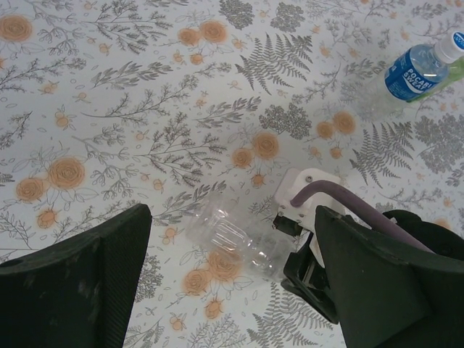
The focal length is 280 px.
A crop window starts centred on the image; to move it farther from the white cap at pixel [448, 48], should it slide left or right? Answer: left
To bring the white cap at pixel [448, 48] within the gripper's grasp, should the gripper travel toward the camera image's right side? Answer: yes
